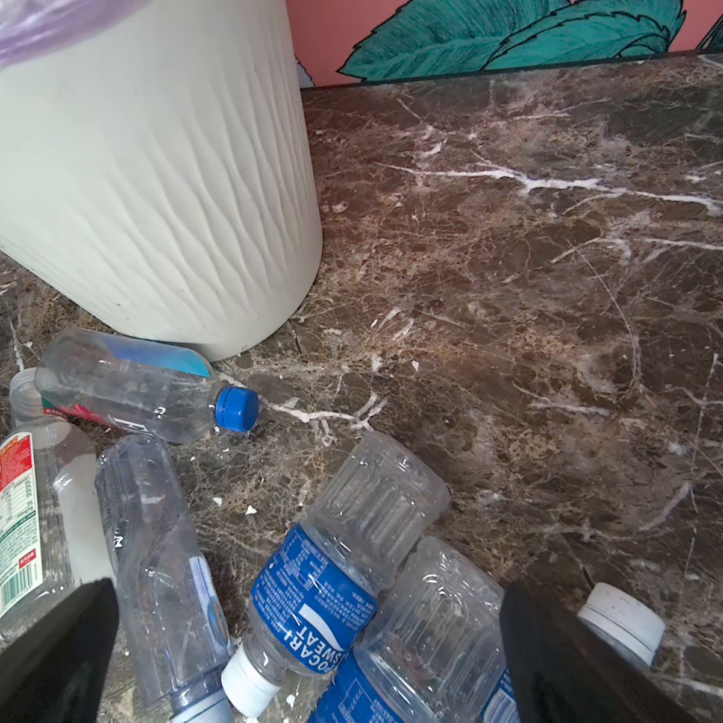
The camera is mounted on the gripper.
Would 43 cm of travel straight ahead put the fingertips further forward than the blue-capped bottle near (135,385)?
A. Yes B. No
A. Yes
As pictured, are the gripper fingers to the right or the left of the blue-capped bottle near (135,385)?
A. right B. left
A. right
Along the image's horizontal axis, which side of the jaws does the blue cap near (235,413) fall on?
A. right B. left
B. left
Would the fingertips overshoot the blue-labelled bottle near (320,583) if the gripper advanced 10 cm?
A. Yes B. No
A. Yes
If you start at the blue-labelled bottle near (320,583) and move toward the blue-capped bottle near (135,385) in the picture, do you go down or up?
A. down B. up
B. up
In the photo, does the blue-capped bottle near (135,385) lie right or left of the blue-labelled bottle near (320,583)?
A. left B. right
A. left
